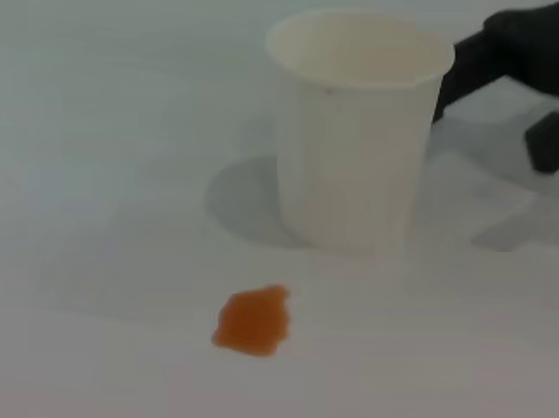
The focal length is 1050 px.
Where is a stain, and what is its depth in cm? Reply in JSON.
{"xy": [251, 327], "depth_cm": 38.6}
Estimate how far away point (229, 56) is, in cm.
59.5
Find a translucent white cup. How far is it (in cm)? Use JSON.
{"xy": [329, 137], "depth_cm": 39.6}
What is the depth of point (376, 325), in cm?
38.7
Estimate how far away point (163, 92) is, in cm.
55.5
